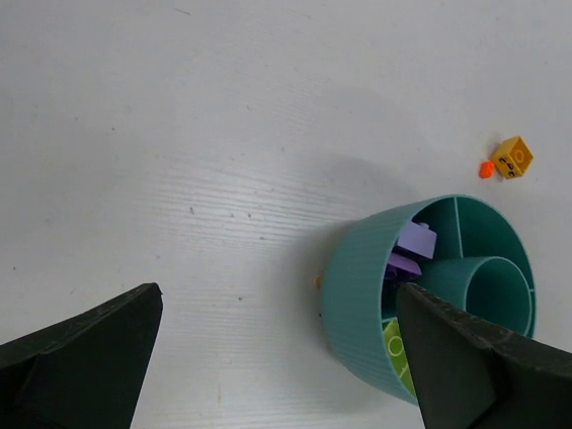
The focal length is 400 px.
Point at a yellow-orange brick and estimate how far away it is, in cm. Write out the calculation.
Location: (511, 156)
Opposite edges: (500, 142), (522, 175)
Size in pixels = sqrt((522 - 500)^2 + (175 - 142)^2) = 40 px
Actual size ≈ 4.2 cm
Distance = focal length * actual size / size in pixels = 400 * 4.2 / 40 = 42.0 cm
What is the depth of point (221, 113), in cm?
29.7
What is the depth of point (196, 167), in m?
0.286
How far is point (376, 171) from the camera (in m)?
0.357
